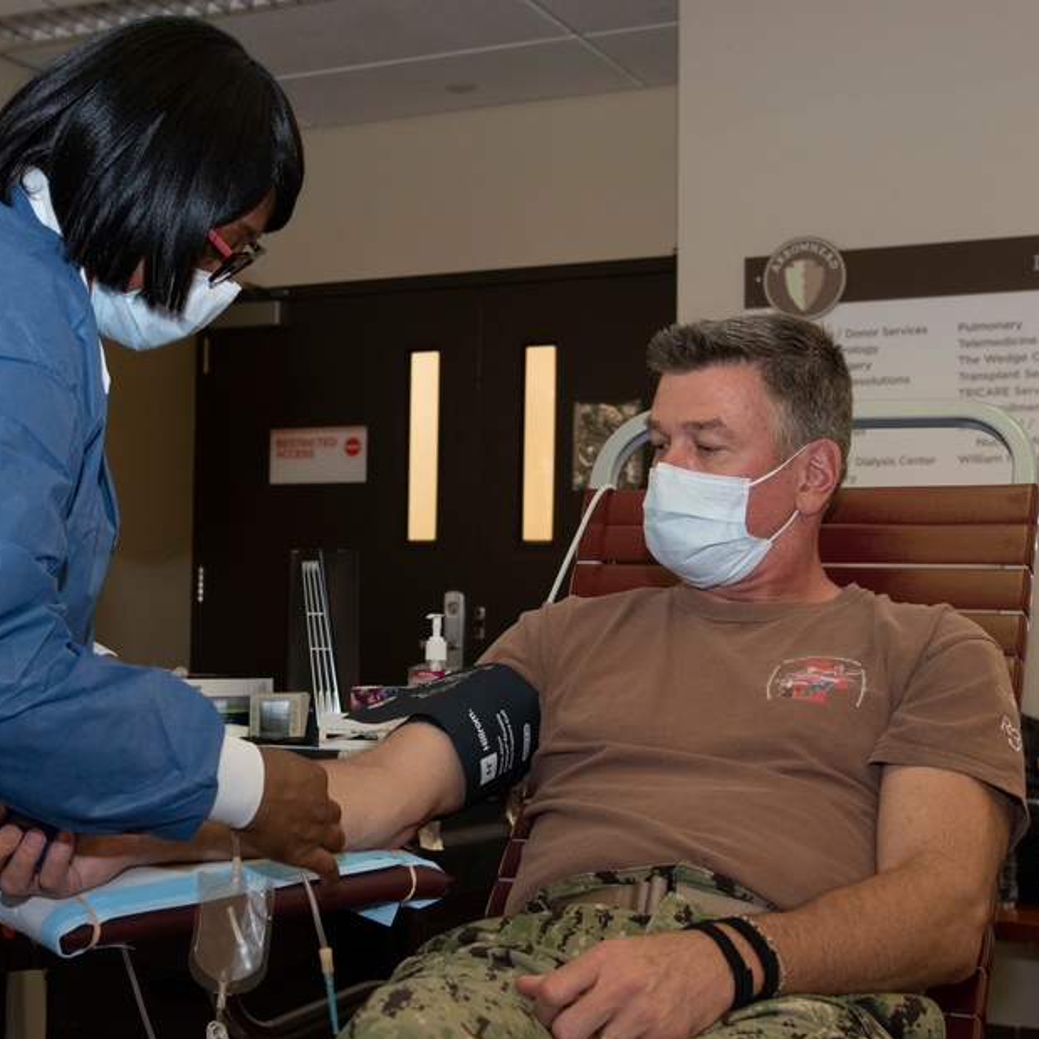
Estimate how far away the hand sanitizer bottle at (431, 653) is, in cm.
269.3
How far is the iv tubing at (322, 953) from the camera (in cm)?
157.0
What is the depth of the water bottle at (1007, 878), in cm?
344.1
